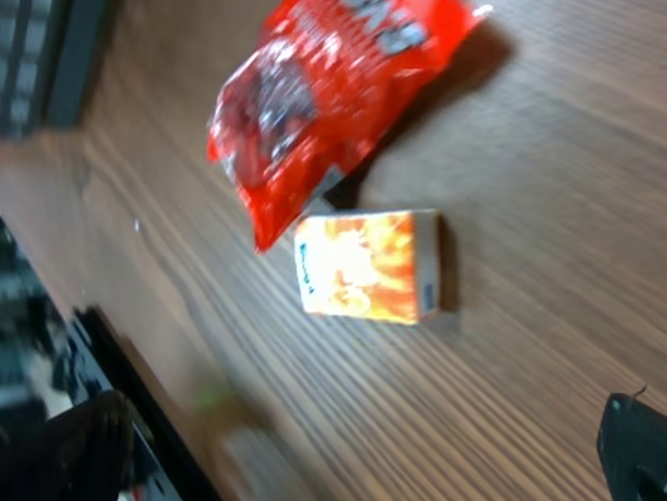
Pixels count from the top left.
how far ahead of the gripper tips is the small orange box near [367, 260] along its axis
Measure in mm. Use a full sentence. Along the tool axis, the small orange box sits beyond the tool tip by 134 millimeters.
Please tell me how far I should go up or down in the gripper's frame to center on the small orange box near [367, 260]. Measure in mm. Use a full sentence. The gripper's vertical error to the small orange box near [367, 260], expressed in its own frame, is 35 millimeters down.
